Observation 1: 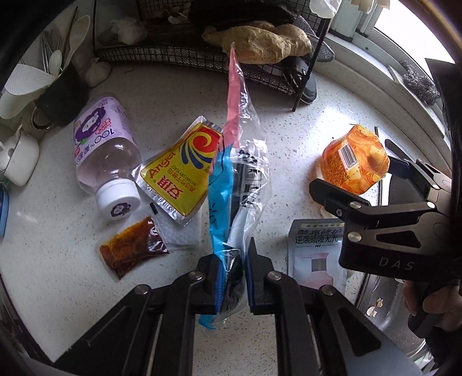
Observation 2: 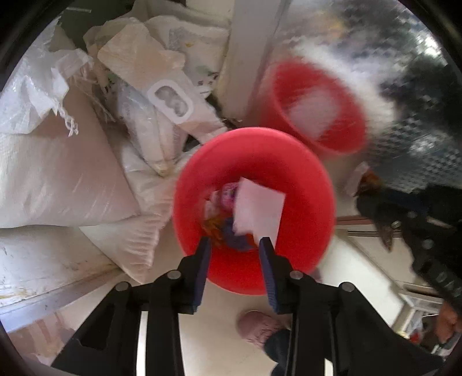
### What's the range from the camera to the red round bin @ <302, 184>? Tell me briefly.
The depth is 0.291 m.

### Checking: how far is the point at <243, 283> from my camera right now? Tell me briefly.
0.221 m.

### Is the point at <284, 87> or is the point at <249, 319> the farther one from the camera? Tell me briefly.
The farther one is the point at <249, 319>.

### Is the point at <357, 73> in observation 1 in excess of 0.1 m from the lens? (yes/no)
yes

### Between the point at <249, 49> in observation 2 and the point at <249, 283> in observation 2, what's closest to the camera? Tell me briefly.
The point at <249, 49> in observation 2 is the nearer one.

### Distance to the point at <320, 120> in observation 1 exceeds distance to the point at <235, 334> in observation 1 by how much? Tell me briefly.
Just about 0.070 m.

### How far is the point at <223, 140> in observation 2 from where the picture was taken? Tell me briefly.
0.234 m from the camera.

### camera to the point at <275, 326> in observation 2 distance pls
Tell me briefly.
It's roughly 0.391 m from the lens.

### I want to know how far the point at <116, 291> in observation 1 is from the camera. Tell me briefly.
That's 0.127 m.

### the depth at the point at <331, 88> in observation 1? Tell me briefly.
0.220 m or so.

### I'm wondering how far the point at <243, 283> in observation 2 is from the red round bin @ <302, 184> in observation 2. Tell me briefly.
~0.189 m

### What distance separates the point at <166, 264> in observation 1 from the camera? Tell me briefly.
That's 0.141 m.

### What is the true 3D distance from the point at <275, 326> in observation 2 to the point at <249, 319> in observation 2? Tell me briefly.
Just about 0.078 m.

